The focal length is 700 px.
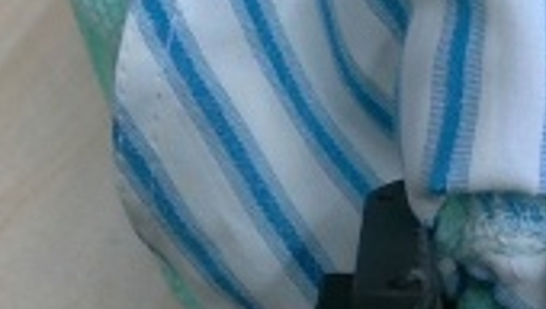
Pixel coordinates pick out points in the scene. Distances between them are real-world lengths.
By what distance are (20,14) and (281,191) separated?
12.0 cm

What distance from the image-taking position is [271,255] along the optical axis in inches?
4.51

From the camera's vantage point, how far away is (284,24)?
0.11 meters

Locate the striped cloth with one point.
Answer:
(451, 49)

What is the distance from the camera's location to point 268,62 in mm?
108

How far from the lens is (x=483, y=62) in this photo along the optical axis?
8.3 centimetres

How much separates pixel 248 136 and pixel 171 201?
0.054ft

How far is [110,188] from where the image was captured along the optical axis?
18.5 cm

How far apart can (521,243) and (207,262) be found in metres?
0.06

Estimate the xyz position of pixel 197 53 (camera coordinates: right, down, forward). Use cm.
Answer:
(-1.0, -1.5, 10.7)

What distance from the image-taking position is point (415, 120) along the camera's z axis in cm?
8.9

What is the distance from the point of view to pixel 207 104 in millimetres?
109

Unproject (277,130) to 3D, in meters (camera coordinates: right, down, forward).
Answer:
(0.001, -0.004, 0.110)

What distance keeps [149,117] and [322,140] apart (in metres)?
0.03

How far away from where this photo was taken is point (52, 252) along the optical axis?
180mm

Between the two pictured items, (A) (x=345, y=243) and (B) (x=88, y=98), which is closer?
(A) (x=345, y=243)

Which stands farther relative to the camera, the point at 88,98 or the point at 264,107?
the point at 88,98
